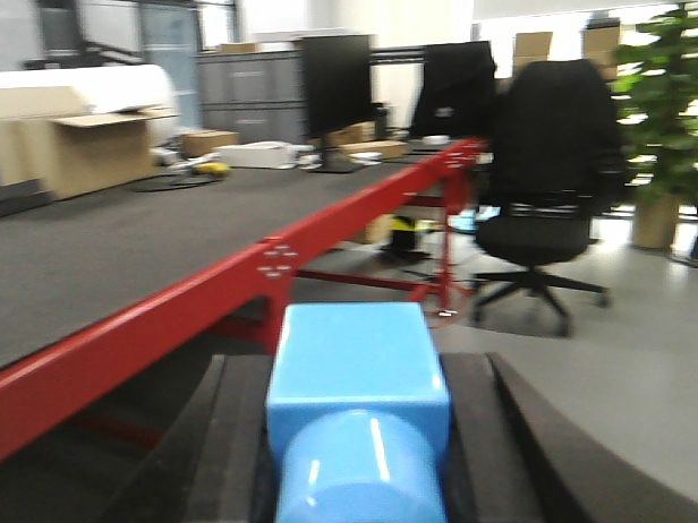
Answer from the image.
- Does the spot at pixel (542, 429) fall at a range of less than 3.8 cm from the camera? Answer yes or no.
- no
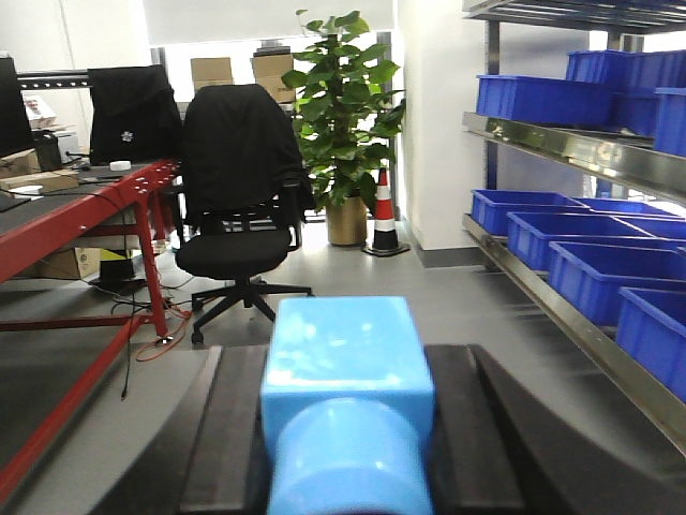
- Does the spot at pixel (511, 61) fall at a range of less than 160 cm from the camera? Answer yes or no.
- no
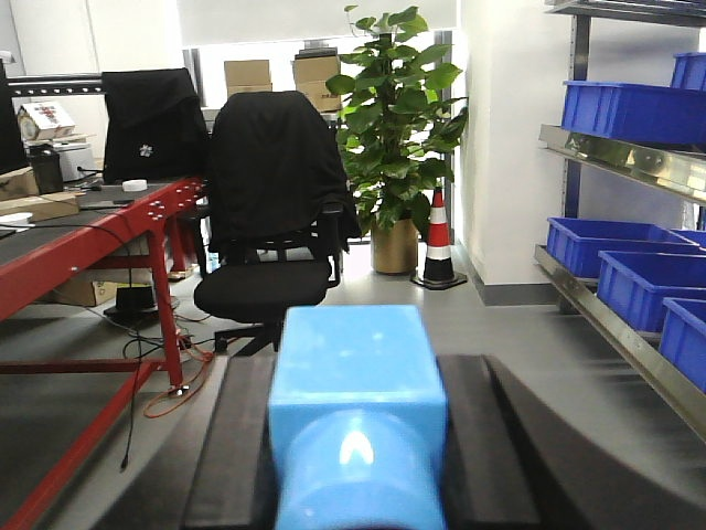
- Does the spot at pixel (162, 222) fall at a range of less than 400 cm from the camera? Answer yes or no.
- yes
